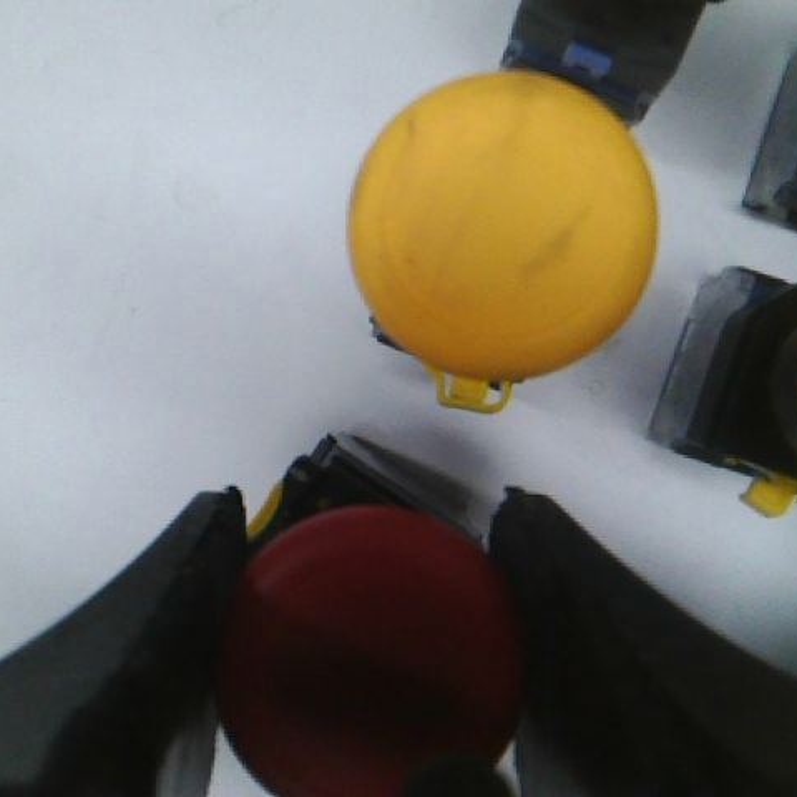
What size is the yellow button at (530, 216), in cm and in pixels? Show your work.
Real size: about 3.8 cm
Endpoints: (355, 275), (650, 177)
Size in the image = sqrt((650 - 355)^2 + (275 - 177)^2) = 311 px
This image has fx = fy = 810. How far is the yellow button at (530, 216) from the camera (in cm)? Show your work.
Distance from the camera = focal length * real size / size in the image = 810 * 3.8 / 311 = 9.9 cm
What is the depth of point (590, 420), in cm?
17.2
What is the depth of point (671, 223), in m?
0.172
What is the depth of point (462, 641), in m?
0.101
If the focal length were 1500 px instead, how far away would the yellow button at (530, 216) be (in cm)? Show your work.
Distance from the camera = focal length * real size / size in the image = 1500 * 3.8 / 311 = 18.3 cm
